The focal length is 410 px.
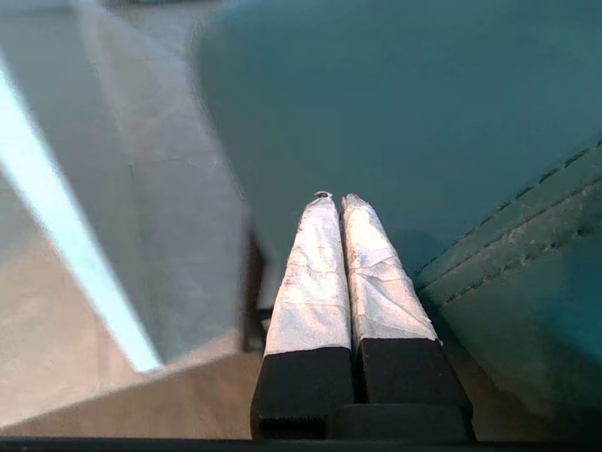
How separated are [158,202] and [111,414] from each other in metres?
0.50

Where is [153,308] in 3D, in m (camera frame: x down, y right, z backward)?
(0.164, -0.293, -0.807)

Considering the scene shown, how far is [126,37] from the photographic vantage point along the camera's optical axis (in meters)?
1.55

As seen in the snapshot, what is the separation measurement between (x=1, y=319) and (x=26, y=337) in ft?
0.24

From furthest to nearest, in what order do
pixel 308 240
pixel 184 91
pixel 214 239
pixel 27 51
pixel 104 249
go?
pixel 184 91 → pixel 214 239 → pixel 104 249 → pixel 27 51 → pixel 308 240

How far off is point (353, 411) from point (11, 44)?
43.0 cm

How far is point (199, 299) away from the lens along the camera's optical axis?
0.83 m

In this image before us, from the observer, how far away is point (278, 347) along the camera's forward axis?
0.08 m

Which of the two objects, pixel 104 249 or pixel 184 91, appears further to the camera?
pixel 184 91

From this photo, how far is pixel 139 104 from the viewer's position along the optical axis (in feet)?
4.21

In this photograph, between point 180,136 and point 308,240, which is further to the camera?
point 180,136

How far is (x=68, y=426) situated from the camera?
0.66 m

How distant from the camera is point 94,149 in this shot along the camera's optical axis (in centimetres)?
59.7

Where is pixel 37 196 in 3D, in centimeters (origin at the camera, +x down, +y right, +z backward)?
(-3.0, -26.2, -40.4)

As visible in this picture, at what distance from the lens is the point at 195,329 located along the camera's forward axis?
0.79 metres

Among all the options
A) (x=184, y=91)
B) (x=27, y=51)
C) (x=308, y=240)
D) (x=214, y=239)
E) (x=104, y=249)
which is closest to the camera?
(x=308, y=240)

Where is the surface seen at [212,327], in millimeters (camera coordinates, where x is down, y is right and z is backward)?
(197, -173, -791)

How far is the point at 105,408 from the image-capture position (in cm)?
68.3

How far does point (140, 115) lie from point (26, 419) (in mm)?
874

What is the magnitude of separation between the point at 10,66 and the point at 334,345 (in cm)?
38.6

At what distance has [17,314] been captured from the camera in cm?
79.3

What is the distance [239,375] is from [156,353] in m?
0.15

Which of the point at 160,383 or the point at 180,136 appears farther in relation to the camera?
the point at 180,136
